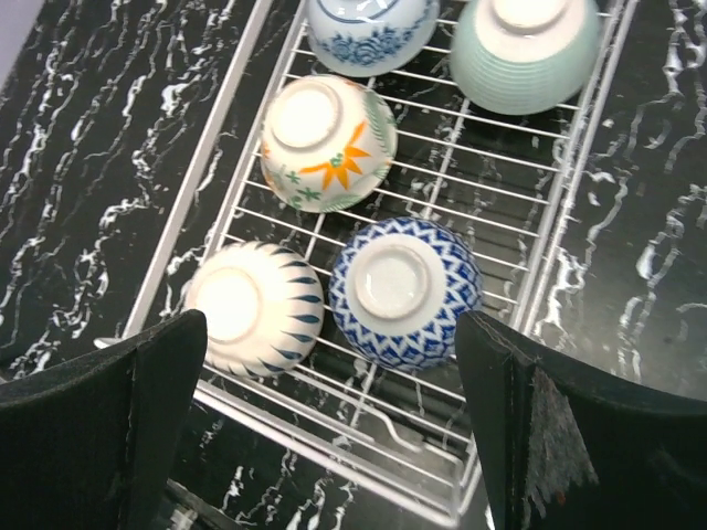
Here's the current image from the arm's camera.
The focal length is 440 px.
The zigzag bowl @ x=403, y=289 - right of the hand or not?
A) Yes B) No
A
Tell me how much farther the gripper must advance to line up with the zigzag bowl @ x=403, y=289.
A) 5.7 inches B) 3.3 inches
B
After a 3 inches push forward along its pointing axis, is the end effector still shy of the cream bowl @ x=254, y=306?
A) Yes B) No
A
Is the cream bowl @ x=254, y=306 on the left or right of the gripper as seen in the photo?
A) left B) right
A
